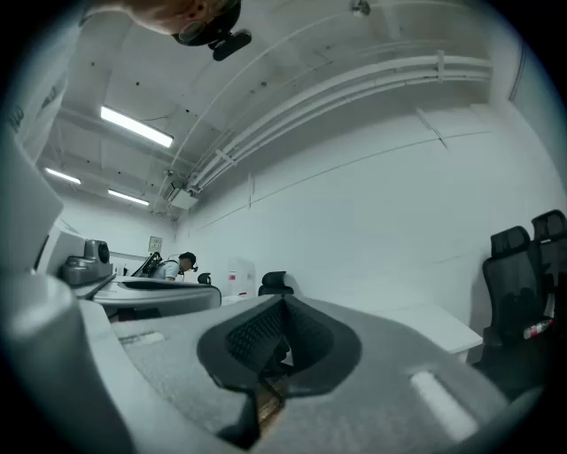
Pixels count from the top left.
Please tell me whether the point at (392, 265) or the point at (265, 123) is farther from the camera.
From the camera's viewpoint, the farther of the point at (392, 265) and the point at (265, 123) is the point at (265, 123).
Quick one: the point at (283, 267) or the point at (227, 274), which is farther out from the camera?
Between the point at (227, 274) and the point at (283, 267), the more distant from the lens is the point at (227, 274).
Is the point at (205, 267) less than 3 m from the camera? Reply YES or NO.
YES
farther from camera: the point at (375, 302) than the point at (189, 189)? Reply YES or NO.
NO
